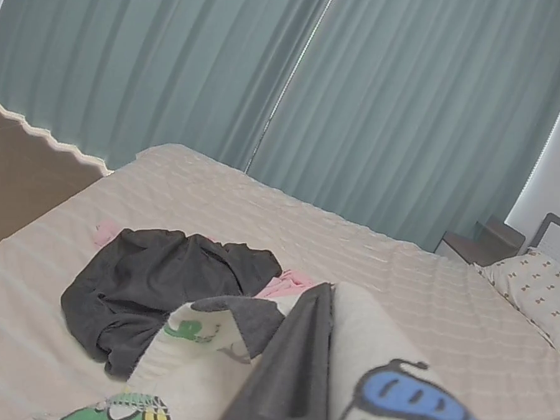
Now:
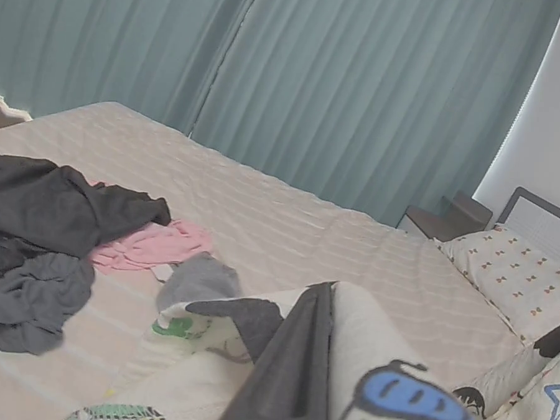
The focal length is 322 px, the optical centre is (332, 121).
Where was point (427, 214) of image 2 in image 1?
[462, 239]
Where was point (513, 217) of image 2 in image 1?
[545, 241]
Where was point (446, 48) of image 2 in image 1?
[482, 84]
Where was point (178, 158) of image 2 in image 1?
[252, 202]
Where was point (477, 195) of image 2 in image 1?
[509, 220]
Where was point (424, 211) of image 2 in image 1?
[459, 236]
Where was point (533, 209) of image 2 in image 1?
out of view
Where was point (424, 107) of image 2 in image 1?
[461, 140]
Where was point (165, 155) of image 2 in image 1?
[241, 200]
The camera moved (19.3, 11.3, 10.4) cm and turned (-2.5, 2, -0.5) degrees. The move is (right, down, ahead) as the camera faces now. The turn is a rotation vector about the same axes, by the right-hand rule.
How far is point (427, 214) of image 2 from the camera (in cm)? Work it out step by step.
In image 1: (462, 239)
Lens distortion: too large to triangulate
Depth by eye: about 189.7 cm
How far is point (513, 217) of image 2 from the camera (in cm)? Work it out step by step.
In image 1: (545, 241)
Lens distortion: too large to triangulate
Depth by eye: about 151.6 cm
